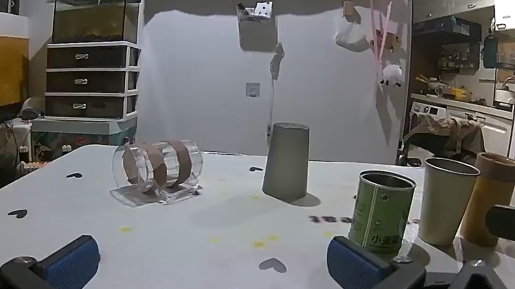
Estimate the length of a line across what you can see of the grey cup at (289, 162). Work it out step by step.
True size ≈ 7.0 cm
Edges: (267, 160), (308, 165)
Size in the image = √((308 − 267)² + (165 − 160)²) = 41 px
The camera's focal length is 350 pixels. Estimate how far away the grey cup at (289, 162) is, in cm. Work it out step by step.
Distance = focal length × true size ÷ size in the image = 350 × 7.0 ÷ 41 = 59.8 cm
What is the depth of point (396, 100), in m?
1.35
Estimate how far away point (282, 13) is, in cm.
131.2
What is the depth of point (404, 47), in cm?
128.0
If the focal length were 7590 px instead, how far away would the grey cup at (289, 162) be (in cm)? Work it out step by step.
Distance = focal length × true size ÷ size in the image = 7590 × 7.0 ÷ 41 = 1295.9 cm
